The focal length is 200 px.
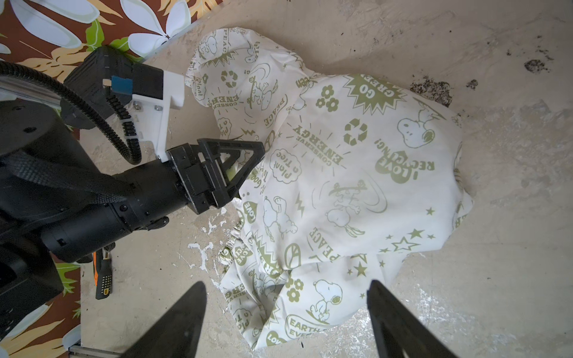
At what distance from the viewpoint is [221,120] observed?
32.9cm

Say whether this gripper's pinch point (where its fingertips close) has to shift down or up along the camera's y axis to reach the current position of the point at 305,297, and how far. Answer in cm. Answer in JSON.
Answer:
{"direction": "down", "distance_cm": 9.3}

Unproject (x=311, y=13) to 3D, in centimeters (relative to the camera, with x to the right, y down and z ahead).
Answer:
(4.7, -27.8, 36.3)

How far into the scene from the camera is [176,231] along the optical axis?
45.5cm

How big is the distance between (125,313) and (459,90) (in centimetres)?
80.4

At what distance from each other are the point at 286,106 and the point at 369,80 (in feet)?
0.357

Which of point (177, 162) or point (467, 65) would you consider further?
point (467, 65)

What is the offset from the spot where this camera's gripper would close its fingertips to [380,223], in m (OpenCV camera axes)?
(0.094, -0.009, 0.105)

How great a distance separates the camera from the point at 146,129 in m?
0.197

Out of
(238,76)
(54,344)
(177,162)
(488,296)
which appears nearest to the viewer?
(177,162)

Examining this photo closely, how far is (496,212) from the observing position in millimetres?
244

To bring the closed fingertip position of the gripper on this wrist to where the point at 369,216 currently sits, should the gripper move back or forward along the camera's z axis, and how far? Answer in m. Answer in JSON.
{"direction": "forward", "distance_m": 0.111}

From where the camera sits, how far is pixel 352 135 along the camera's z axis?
0.806 ft

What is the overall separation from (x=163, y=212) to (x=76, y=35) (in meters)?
0.617

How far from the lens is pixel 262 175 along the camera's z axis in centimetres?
27.8

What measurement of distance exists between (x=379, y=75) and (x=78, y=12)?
2.173ft

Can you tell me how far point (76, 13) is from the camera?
0.457m

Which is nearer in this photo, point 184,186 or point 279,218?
point 184,186

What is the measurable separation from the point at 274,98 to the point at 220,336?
42.0 centimetres

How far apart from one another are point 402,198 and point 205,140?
0.199 metres

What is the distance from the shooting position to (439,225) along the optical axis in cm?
18.7

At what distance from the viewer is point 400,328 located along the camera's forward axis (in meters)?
0.069

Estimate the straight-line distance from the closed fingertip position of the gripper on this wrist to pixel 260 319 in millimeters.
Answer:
266

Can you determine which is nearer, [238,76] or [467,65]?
[467,65]

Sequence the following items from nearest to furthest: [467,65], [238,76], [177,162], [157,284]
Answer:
1. [177,162]
2. [467,65]
3. [238,76]
4. [157,284]

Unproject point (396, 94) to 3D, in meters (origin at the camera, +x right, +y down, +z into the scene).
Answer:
(0.127, -0.089, 0.229)

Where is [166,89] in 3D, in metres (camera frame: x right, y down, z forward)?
(-0.120, -0.083, 0.203)
